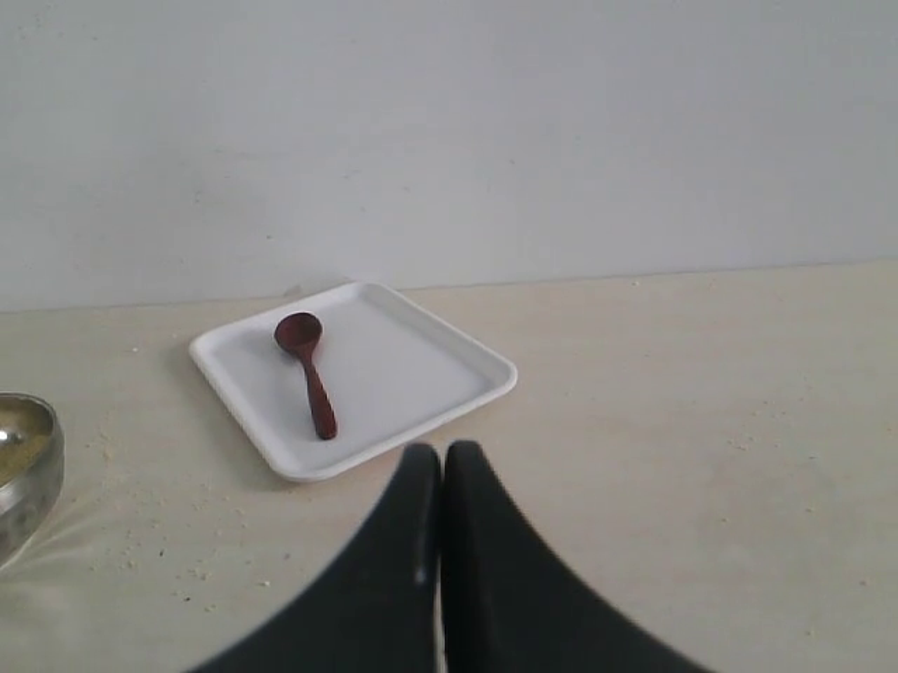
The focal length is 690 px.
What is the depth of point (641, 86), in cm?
60.1
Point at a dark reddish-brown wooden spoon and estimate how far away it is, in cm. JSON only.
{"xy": [298, 335], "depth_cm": 60.3}
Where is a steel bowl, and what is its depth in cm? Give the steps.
Location: (30, 424)
Opposite edges: (32, 396), (32, 534)
Span in the image = 534 - 396 = 138 px
True span: about 8.8 cm
Distance = focal length * true span / span in the image = 690 * 8.8 / 138 = 44.0 cm
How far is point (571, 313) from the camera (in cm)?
62.6
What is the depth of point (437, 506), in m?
0.093
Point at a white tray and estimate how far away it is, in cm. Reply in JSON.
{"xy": [400, 372], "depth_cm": 55.6}
